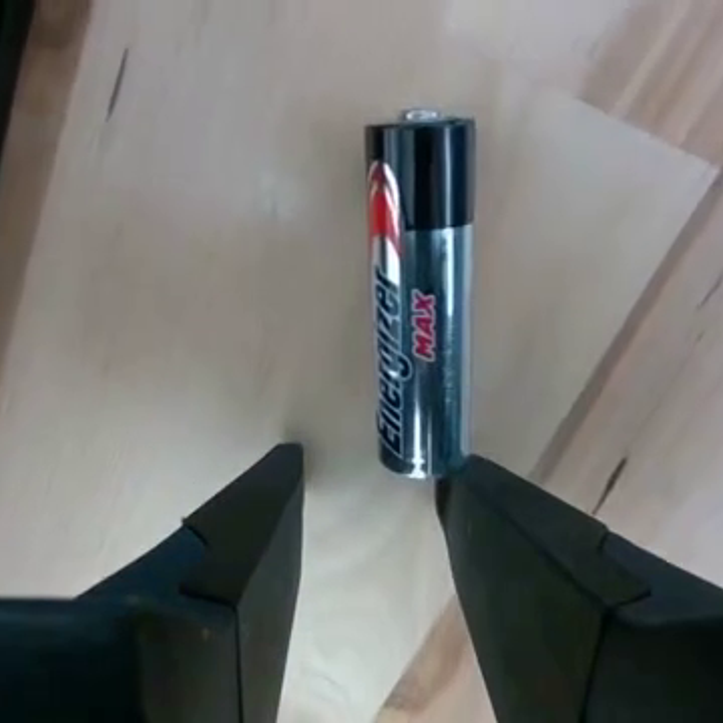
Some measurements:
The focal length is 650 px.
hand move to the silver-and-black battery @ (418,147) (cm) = right: 0.2 / up: 5.3 / back: 1.2
